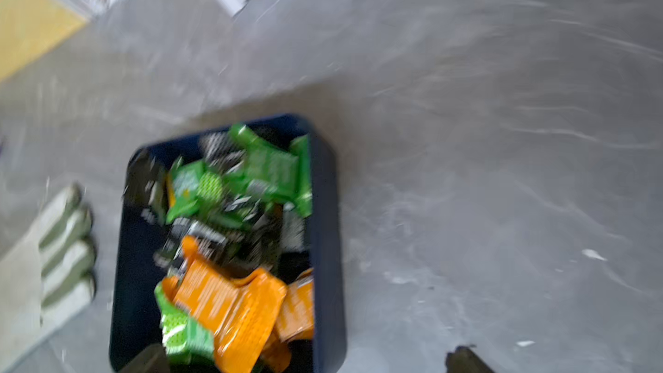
Input: Right or left: which way to slide the gripper toward the box located at (x=329, y=242)?
(a) right (b) left
Output: a
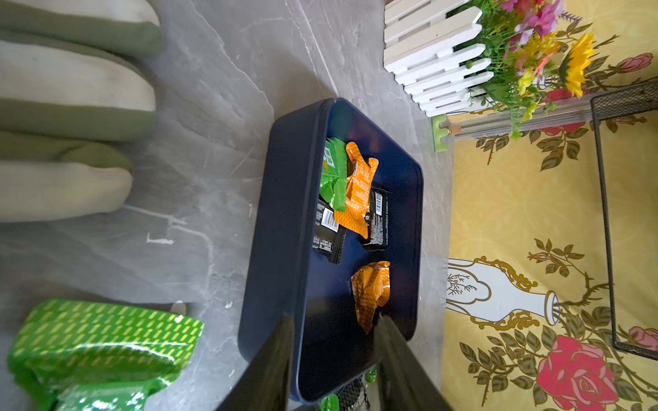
Input: Right or left: which way to slide the gripper toward the navy storage box located at (x=281, y=213)?
(a) left (b) right
Output: a
